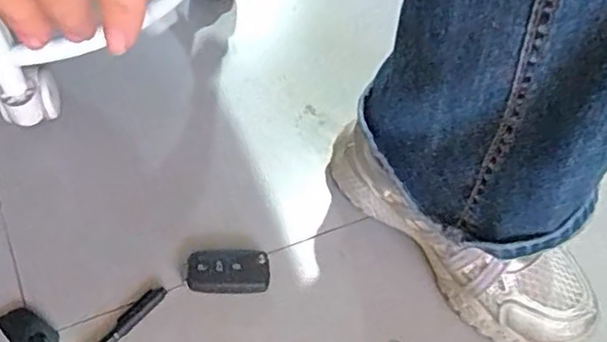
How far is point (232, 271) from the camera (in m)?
0.463
